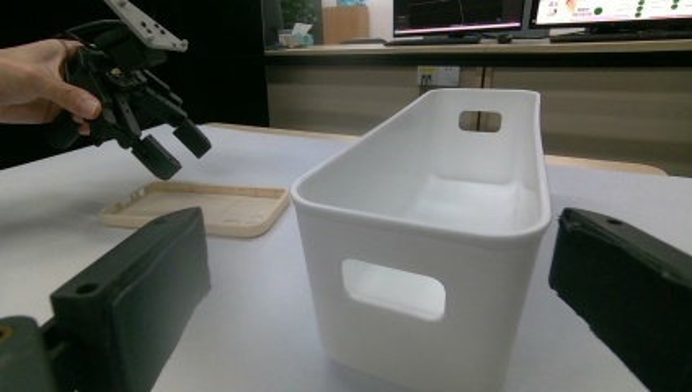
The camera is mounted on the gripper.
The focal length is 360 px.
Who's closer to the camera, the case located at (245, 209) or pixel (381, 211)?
pixel (381, 211)

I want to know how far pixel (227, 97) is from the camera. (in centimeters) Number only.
155.8

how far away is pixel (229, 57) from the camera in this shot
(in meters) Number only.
1.469

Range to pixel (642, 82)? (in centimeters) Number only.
120.1

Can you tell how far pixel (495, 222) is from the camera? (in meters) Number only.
0.299

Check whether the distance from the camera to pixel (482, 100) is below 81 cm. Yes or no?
yes

